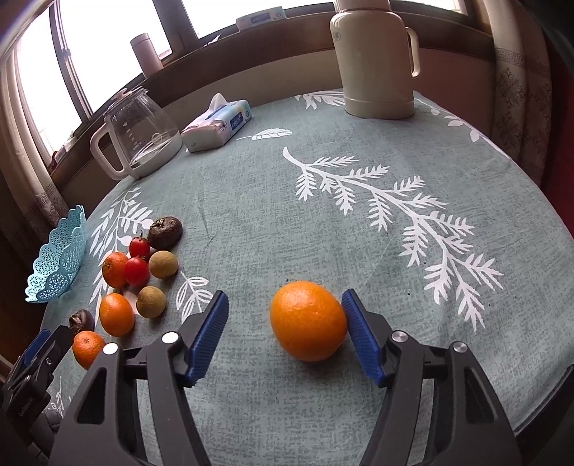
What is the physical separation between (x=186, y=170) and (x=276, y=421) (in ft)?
1.126

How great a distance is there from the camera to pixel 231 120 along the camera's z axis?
0.359m

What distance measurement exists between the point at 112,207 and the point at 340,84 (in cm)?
61.9

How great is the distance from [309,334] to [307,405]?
46 millimetres

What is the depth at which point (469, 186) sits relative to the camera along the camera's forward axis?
0.503 feet

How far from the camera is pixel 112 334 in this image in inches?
5.36

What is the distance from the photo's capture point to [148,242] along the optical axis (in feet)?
0.680

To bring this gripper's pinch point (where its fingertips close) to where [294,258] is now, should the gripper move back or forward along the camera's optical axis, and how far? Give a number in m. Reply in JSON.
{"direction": "forward", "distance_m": 0.032}

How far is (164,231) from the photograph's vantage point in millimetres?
203

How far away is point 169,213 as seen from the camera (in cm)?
25.7

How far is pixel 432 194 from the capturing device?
16.0 cm

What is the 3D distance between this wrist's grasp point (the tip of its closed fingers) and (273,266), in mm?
36

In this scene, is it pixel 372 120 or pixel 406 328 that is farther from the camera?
pixel 372 120

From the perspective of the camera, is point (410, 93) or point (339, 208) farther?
point (410, 93)

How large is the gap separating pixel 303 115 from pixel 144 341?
15.74 inches

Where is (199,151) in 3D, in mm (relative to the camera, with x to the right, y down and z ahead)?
(-164, -163, 378)

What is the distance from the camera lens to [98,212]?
1.188 feet

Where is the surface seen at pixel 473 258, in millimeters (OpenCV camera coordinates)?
(133, 16, 114)

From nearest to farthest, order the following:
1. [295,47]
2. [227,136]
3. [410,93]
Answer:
[410,93] → [227,136] → [295,47]

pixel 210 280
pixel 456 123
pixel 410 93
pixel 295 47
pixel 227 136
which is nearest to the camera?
pixel 210 280

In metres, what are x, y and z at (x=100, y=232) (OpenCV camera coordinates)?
(-0.333, -0.006, 0.295)

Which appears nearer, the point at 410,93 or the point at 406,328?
the point at 406,328

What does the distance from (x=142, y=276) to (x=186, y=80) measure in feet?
1.871

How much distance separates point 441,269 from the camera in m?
0.118

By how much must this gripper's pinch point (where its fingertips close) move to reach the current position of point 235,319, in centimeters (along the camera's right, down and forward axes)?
(-3.5, 2.0, 1.1)

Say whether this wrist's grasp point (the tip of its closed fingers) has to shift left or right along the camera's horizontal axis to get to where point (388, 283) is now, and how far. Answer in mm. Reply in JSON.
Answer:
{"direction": "right", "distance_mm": 64}

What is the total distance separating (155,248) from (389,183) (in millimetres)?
252
